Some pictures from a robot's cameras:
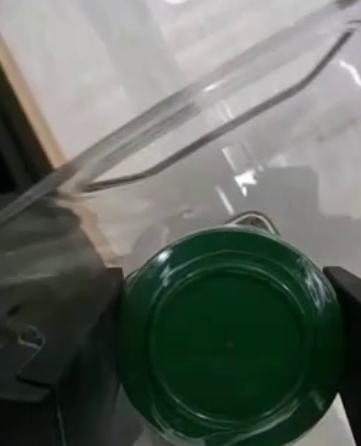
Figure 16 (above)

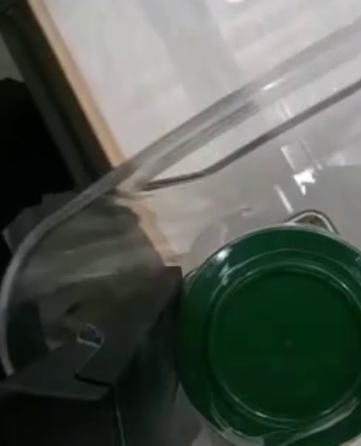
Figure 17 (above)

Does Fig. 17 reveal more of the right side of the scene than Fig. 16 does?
no
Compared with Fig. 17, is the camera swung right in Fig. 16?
yes
